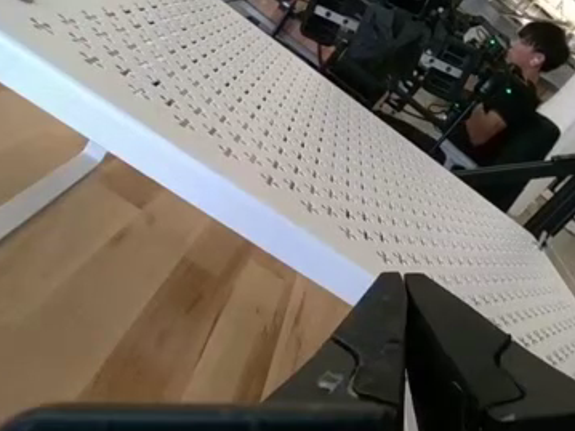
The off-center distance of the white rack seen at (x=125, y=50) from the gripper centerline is 86 millimetres left.
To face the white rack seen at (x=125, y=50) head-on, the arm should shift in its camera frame up.
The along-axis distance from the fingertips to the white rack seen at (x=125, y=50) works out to 84 millimetres.
